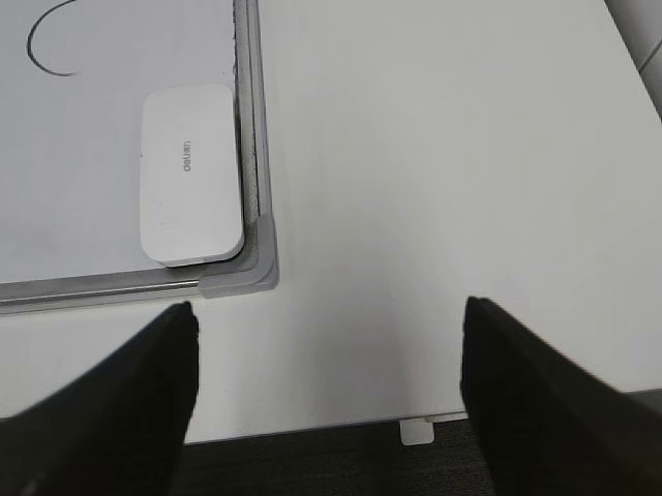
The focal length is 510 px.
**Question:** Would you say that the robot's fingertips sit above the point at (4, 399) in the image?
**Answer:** Yes.

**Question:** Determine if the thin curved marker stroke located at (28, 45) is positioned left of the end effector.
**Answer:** Yes.

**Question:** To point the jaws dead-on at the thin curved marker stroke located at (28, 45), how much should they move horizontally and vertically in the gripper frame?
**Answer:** Left: 23.4 cm / up: 3.8 cm.

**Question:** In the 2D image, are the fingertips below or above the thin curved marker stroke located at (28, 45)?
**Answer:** Below.

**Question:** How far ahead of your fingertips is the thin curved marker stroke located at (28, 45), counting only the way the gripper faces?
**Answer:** About 34.0 cm.

